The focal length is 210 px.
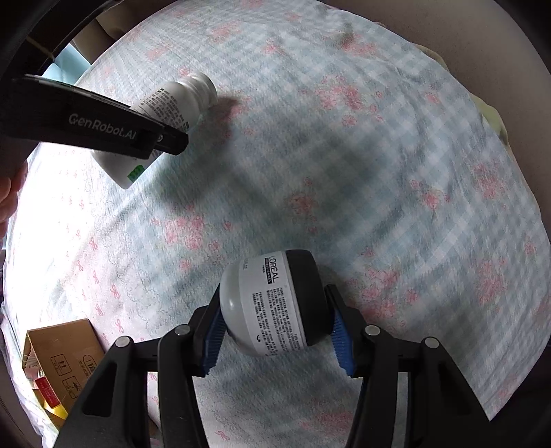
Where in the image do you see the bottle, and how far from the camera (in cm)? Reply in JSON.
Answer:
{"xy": [172, 100], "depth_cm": 11.7}

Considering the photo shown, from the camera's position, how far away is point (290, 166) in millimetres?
146

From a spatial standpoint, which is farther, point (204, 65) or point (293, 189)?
point (204, 65)

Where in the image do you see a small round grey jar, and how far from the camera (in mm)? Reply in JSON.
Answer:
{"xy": [271, 303], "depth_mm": 89}

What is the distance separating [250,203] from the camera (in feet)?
0.487

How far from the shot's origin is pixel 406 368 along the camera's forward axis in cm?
5.7

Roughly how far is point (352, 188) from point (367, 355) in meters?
0.107

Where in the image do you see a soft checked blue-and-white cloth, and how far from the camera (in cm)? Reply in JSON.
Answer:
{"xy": [344, 155], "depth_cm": 13.9}

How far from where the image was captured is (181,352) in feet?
0.204

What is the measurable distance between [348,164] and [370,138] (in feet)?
0.096

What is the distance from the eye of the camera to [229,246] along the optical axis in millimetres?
149

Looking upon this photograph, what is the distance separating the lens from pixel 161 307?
15.3 cm

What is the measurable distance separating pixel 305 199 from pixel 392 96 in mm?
125

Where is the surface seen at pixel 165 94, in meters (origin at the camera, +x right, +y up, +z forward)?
(-0.081, 0.103, 0.113)

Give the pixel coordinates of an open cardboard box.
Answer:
[62, 355]

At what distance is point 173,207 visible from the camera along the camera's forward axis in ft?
0.517

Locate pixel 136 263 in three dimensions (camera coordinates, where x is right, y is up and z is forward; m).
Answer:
(-0.125, -0.025, 0.160)

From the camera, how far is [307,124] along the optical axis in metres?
0.145

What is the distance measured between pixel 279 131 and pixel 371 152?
0.232 feet

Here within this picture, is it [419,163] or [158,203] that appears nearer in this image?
[419,163]
